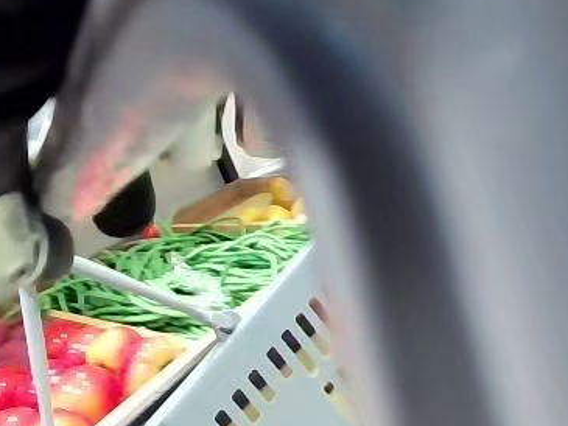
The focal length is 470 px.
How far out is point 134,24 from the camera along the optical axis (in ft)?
0.185

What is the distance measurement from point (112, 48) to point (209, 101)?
0.59 inches

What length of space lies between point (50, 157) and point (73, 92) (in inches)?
0.86

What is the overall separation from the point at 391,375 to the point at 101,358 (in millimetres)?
493

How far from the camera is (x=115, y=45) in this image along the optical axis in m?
0.059

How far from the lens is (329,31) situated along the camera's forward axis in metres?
0.049

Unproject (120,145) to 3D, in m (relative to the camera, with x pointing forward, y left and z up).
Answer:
(0.076, 0.028, 0.012)

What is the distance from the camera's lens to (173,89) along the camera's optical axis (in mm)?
62

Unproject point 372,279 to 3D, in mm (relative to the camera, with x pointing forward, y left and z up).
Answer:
(50, -9, -7)

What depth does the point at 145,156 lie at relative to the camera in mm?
80

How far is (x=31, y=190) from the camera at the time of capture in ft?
0.291

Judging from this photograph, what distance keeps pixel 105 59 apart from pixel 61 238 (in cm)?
5.3

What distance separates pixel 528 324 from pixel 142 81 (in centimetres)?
5.1

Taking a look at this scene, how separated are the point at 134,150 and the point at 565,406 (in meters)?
0.063

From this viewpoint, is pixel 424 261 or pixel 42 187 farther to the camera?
pixel 42 187

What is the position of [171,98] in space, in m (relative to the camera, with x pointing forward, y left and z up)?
(0.064, 0.016, 0.016)

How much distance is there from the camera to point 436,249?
4.7cm

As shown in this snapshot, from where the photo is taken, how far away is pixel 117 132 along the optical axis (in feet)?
0.238

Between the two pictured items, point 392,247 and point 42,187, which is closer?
point 392,247

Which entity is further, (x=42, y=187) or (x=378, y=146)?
(x=42, y=187)

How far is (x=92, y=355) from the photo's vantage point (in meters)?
0.483
